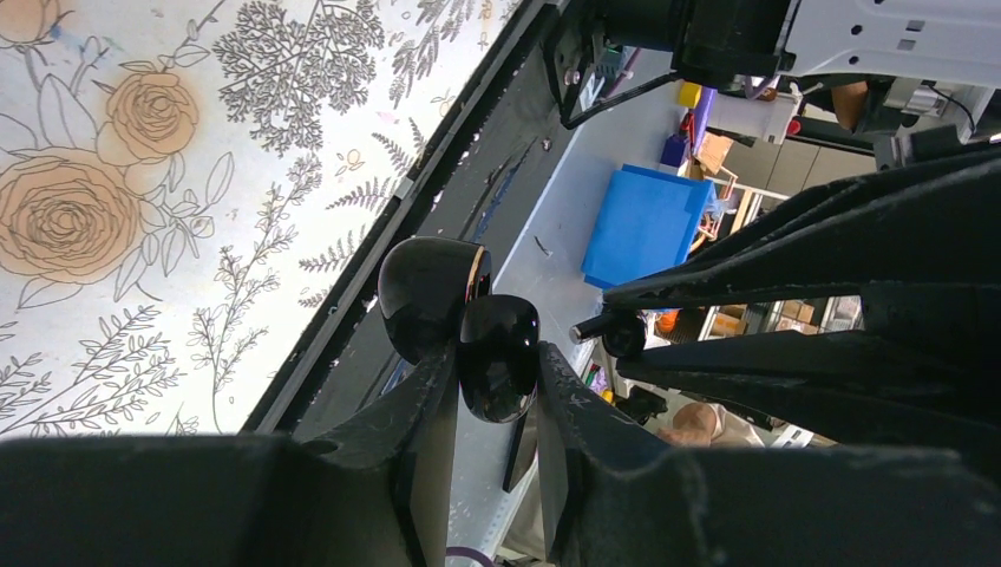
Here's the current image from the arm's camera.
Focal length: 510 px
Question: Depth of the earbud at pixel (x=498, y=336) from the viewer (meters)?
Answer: Approximately 0.127 m.

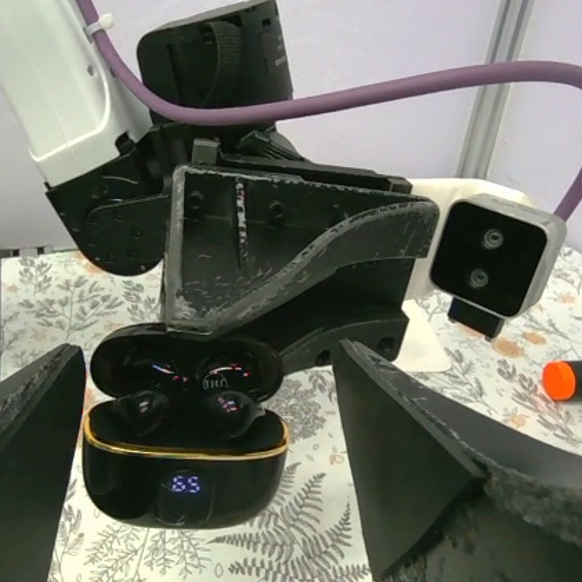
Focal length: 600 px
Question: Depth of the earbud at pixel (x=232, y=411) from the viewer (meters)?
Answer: Approximately 0.153 m.

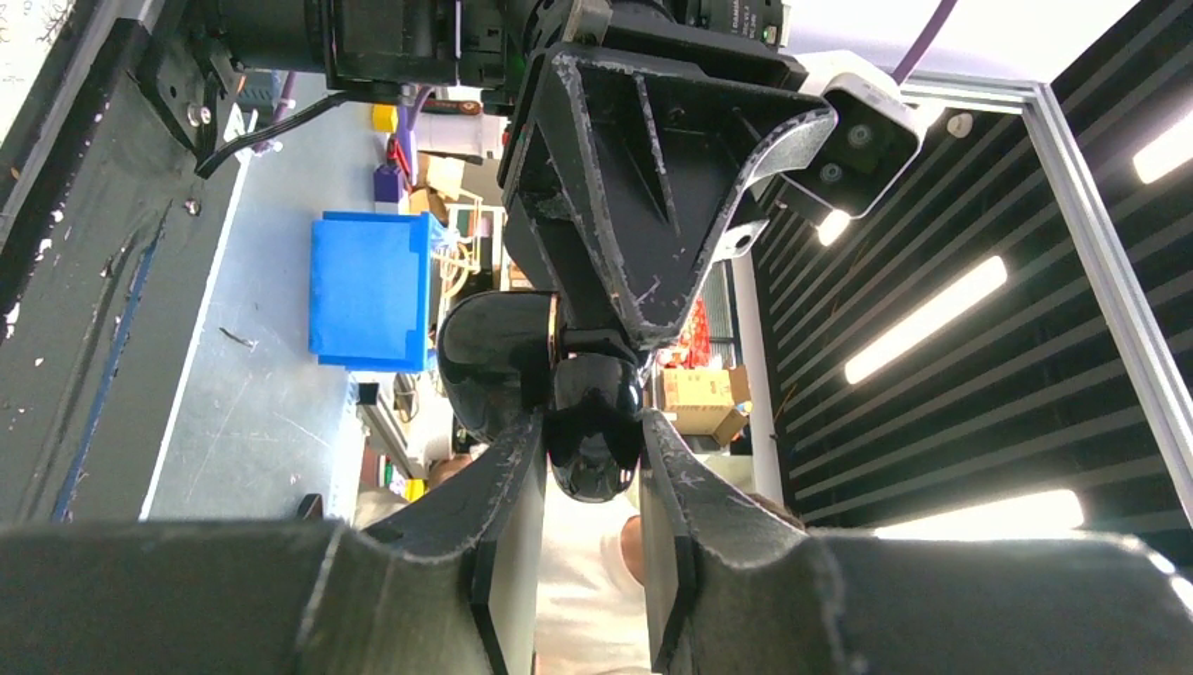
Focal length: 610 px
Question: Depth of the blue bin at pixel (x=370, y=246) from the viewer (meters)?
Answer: Approximately 0.578 m.

